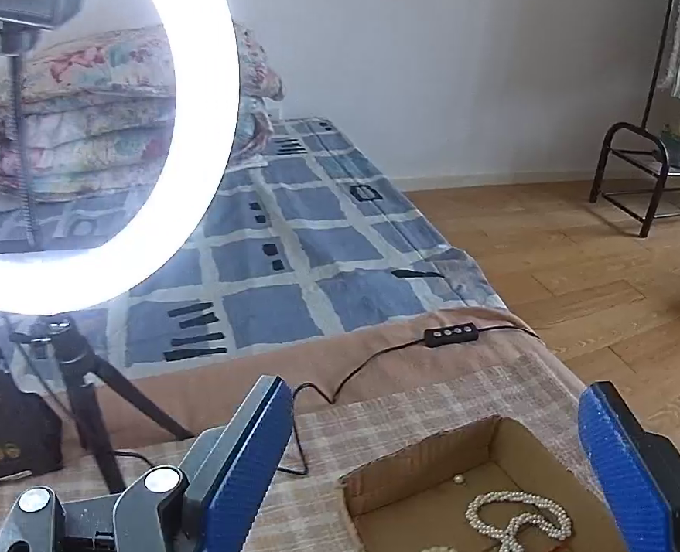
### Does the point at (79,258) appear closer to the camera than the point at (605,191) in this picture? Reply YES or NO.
YES

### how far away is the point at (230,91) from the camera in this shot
I'd estimate 0.225 m.

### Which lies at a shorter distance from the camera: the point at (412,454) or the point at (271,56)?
I'd say the point at (412,454).

